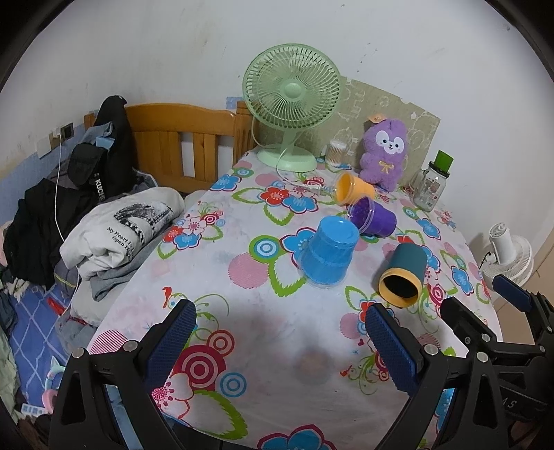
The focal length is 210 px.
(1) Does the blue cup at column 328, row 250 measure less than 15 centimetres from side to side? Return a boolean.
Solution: true
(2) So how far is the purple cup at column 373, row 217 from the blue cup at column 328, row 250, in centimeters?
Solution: approx. 14.1 centimetres
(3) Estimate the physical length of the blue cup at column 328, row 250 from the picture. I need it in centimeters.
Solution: approx. 9.7 centimetres
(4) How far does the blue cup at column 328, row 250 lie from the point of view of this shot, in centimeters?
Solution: approx. 24.9 centimetres
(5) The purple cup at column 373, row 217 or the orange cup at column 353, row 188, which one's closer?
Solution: the purple cup
